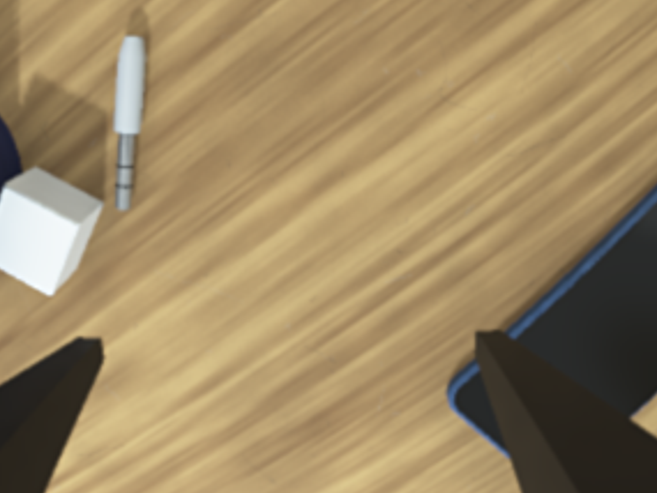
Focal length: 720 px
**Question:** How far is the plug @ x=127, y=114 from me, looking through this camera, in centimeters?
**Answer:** 24.9 centimeters.

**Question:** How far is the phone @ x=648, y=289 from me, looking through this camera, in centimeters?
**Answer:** 27.4 centimeters.

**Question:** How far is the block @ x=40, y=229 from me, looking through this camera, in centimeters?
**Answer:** 24.1 centimeters.

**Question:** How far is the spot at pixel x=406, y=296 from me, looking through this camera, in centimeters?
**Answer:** 28.2 centimeters.

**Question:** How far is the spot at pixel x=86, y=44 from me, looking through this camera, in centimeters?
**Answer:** 25.1 centimeters.

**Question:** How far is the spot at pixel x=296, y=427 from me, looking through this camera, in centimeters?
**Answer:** 30.1 centimeters.

